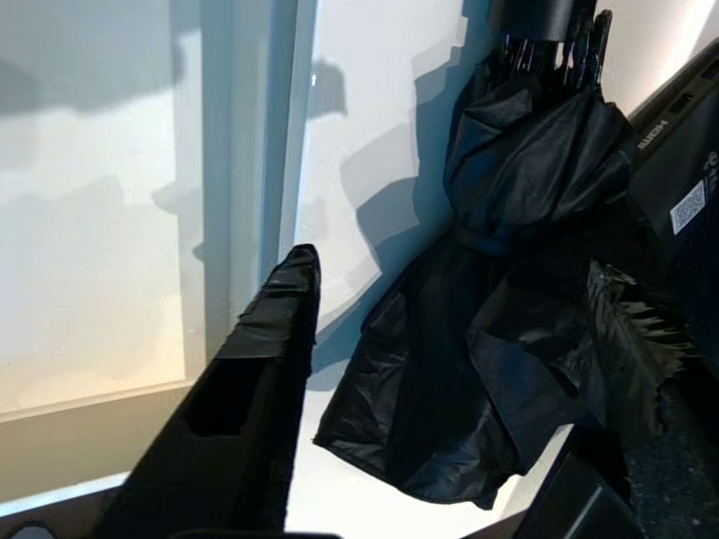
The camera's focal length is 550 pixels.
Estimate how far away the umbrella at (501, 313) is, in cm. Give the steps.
Actual size ≈ 19.6 cm
Opposite edges: (422, 498), (599, 86)
Size in the image = √((599 - 422)² + (498 - 86)²) = 448 px
Distance = focal length × actual size / size in the image = 550 × 19.6 / 448 = 24.1 cm
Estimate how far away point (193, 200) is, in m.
0.336
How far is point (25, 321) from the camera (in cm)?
33.1
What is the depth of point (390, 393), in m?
0.266
